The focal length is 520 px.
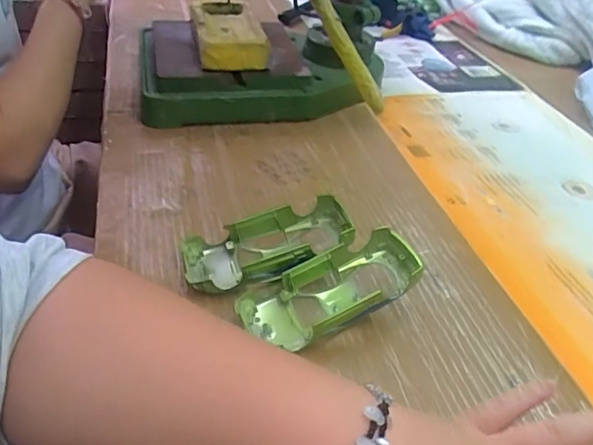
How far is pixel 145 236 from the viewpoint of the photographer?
0.425 meters

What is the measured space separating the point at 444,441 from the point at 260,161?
1.118 ft

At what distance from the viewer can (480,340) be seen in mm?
379

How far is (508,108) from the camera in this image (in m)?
0.712

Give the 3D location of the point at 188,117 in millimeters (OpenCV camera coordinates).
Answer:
(-120, -117, 582)

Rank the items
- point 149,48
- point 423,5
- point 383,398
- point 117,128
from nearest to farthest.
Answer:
point 383,398
point 117,128
point 149,48
point 423,5

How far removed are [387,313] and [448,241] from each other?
0.111 metres

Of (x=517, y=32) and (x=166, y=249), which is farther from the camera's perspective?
(x=517, y=32)

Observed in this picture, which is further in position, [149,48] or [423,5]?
[423,5]

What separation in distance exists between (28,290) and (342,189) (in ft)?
1.068

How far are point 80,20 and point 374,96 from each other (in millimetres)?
354

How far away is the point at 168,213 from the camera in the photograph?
456 millimetres

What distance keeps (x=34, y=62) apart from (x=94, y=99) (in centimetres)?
29.7

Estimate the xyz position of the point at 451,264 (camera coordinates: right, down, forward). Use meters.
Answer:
(0.131, 0.036, 0.442)

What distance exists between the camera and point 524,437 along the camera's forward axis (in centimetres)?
26.7

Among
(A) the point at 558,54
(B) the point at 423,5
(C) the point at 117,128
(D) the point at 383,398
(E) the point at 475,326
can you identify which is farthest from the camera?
(B) the point at 423,5

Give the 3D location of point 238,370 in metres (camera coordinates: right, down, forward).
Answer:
(-0.028, 0.072, 0.256)

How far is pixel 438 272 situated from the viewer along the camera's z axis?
435 mm

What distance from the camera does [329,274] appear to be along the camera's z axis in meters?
0.397

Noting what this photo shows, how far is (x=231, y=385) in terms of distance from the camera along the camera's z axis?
25.2 cm

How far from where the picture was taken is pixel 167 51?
2.269ft

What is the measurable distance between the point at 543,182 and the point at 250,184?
319mm

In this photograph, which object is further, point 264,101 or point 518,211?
point 264,101
